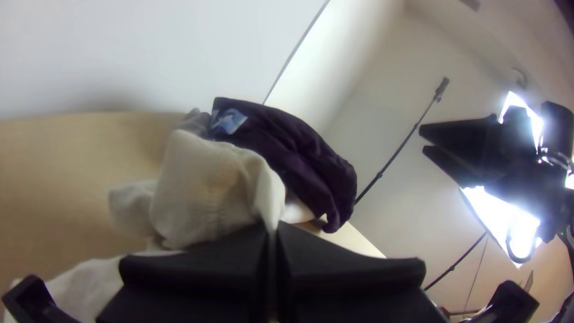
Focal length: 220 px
If you measured from the camera, would the shirt at (200, 191) or the spot at pixel (352, 245) be closer? the shirt at (200, 191)
From this vantage point, how far off is the spot at pixel (413, 220)? A rough figure will do. 136 cm
The spot at pixel (436, 213): more than 50 cm from the lens or not? Yes or no? yes
Say the depth of the spot at pixel (203, 70). A rough figure will do. 56 cm
What's the range from the camera to the spot at pixel (127, 145)? A rough figure will do. 27 cm
Do you think the spot at pixel (168, 124) or the spot at pixel (327, 137) is closer to the camera? the spot at pixel (168, 124)
